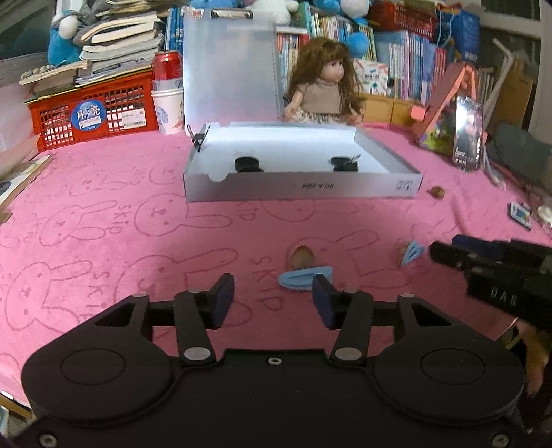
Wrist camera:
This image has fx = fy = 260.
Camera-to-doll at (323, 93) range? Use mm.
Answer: 536
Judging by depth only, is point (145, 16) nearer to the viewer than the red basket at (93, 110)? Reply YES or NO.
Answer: YES
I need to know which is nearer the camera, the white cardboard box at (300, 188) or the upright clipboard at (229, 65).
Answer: white cardboard box
